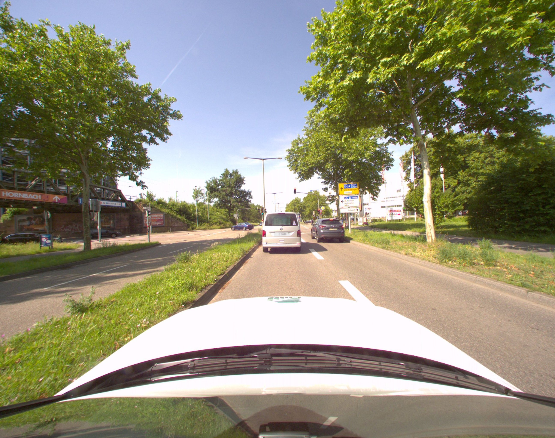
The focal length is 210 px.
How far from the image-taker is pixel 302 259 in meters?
7.99

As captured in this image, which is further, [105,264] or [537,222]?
[537,222]

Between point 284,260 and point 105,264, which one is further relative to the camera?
point 105,264

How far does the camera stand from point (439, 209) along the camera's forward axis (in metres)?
19.3

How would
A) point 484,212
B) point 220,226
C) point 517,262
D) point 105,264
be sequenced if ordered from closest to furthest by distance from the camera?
point 517,262 < point 105,264 < point 484,212 < point 220,226

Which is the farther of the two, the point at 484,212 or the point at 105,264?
the point at 484,212

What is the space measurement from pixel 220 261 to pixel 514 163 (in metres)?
17.7

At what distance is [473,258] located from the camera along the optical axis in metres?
6.69

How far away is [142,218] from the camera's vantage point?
137 ft

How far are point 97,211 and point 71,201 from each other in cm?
1032

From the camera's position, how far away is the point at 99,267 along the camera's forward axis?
857 centimetres

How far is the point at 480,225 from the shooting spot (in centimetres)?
1392

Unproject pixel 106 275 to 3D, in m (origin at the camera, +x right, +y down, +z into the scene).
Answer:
(-5.65, 1.85, 6.71)

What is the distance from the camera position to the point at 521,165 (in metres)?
10.7

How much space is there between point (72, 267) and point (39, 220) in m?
39.5

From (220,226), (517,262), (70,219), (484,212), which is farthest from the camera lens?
(220,226)

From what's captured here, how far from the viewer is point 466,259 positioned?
6045 millimetres

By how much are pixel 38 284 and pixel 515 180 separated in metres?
20.7

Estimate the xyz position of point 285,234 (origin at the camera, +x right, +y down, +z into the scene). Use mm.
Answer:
(209, 738, 9335)

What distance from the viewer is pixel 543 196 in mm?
10654

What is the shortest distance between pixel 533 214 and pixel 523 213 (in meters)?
0.37

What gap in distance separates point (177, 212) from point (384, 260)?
4960cm

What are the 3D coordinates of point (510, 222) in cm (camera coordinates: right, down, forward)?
(1263, 25, 1147)
